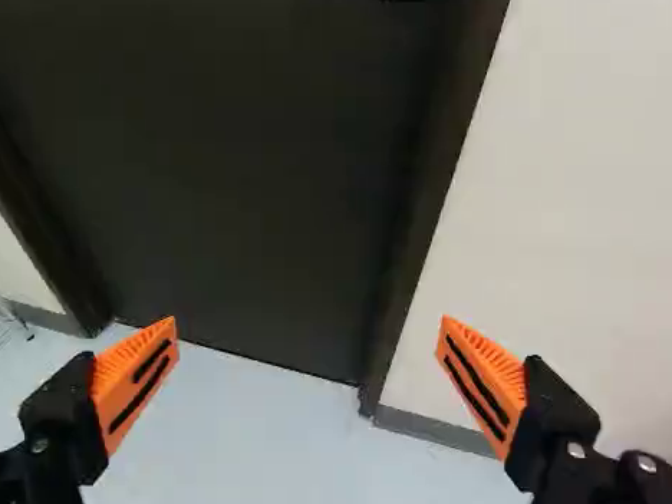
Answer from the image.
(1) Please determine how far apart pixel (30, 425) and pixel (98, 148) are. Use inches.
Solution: About 28.6 in
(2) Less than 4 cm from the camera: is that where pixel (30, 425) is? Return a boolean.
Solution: False
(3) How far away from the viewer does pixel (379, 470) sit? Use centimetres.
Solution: About 88.5 cm
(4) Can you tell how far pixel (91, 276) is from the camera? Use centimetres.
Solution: About 94.2 cm
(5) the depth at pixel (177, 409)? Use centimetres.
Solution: About 92.3 cm
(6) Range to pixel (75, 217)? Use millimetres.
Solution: About 789 mm
